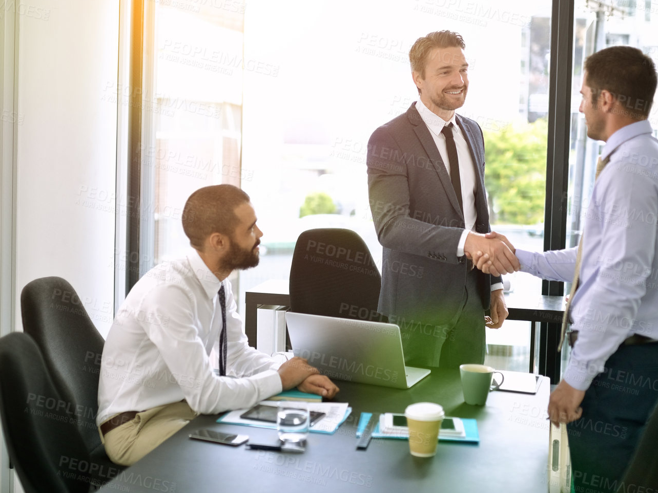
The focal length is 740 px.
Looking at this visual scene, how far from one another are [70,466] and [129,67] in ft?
8.18

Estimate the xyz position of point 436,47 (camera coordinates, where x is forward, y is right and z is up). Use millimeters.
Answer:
(2712, 395, 733)

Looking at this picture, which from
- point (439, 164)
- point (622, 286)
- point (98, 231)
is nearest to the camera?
point (622, 286)

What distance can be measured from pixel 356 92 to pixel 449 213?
1.36 meters

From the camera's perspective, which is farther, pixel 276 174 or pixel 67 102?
pixel 276 174

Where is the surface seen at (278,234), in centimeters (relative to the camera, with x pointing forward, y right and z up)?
(392, -26, 6)

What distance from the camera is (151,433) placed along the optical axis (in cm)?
193

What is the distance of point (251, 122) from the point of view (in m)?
3.89

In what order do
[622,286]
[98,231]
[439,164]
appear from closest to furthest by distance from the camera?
[622,286]
[439,164]
[98,231]

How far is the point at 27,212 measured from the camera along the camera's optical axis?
2.97m

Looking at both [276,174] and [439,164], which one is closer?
[439,164]

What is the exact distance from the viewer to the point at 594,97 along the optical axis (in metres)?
1.97

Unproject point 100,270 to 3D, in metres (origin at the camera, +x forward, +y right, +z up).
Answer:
(3.43, -1.03, -0.11)

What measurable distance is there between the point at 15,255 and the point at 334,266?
123 centimetres

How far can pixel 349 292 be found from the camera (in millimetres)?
2977

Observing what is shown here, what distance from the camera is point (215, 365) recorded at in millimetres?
2436

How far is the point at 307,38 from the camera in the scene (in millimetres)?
3828

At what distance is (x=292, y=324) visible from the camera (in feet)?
6.55

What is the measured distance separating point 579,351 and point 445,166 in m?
1.06

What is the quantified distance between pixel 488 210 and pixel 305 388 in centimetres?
123

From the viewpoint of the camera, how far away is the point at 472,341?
2593 mm

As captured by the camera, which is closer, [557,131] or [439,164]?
[439,164]

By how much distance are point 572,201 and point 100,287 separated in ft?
7.45
